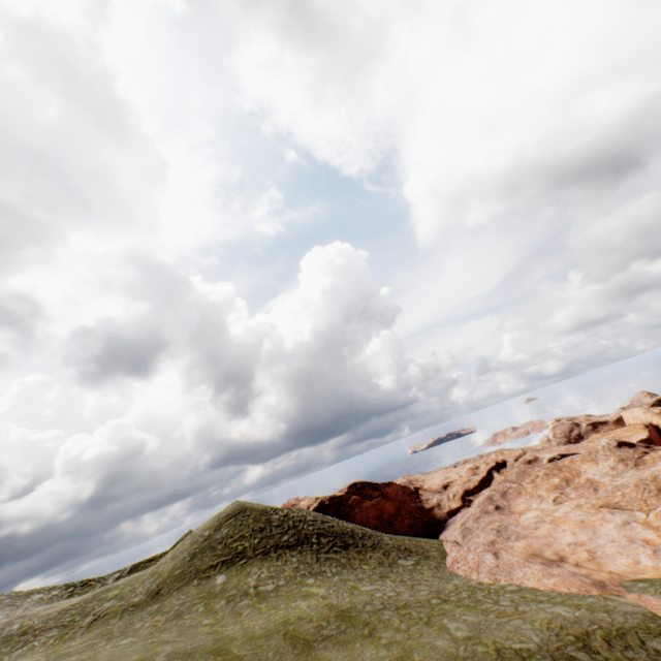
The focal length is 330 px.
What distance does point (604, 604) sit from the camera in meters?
15.8

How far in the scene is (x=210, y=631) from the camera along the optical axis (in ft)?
58.7

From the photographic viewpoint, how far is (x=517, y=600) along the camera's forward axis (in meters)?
18.0

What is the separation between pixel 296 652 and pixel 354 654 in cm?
269

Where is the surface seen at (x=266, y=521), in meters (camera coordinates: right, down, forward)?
(-6.32, 18.95, 32.88)

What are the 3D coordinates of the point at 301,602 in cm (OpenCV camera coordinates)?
(-182, 1679, 2039)

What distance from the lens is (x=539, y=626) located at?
14148 mm

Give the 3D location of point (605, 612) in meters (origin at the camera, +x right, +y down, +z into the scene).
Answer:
(12.49, 12.82, 15.00)

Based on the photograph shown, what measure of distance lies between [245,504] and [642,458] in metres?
46.6

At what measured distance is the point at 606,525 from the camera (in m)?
25.1

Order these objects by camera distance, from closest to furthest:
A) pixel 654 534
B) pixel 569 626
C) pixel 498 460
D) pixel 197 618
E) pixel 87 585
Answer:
1. pixel 569 626
2. pixel 197 618
3. pixel 654 534
4. pixel 87 585
5. pixel 498 460

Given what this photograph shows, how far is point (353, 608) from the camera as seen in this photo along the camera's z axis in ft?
60.5

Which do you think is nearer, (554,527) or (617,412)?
(554,527)

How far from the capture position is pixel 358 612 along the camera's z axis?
58.2 feet

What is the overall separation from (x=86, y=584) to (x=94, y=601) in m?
25.5

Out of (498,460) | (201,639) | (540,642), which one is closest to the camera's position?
(540,642)

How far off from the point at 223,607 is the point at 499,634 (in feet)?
56.4

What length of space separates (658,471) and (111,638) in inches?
1672

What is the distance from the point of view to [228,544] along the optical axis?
2975 centimetres

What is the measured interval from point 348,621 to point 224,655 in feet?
19.8

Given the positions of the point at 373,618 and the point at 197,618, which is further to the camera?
the point at 197,618

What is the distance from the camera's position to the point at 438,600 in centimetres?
1938

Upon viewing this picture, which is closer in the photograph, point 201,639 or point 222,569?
point 201,639
